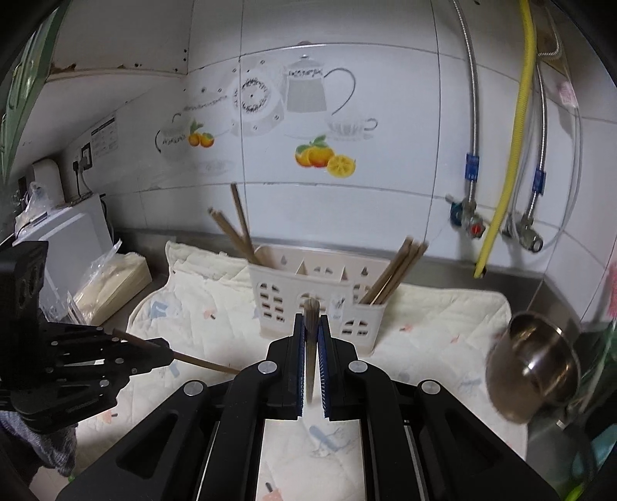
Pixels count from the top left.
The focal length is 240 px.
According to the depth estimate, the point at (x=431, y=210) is 35.3 cm from the camera.
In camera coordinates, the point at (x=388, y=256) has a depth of 40.1 cm.
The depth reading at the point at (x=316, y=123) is 33.1 cm.
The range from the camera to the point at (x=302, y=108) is 32.2 cm.
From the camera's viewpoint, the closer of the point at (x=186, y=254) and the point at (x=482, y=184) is the point at (x=482, y=184).
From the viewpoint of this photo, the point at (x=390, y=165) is 33.6 cm away.
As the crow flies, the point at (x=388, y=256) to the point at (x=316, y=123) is 25.4 cm.
